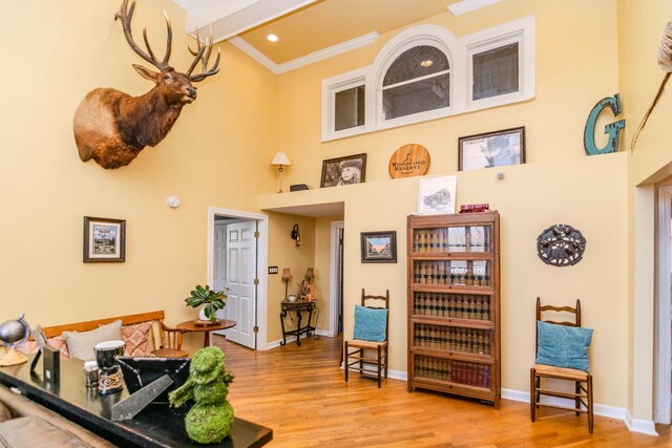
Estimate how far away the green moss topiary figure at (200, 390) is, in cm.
115.5
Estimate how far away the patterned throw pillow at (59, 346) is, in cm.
310.5
